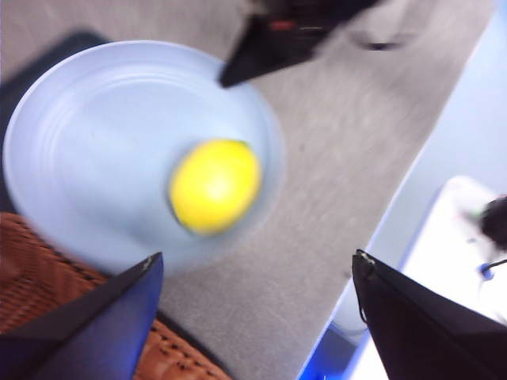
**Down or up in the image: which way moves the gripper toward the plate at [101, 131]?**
up

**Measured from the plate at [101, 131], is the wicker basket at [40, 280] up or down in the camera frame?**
down

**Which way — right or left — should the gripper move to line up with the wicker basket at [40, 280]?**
left

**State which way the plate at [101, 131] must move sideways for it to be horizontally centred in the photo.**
right

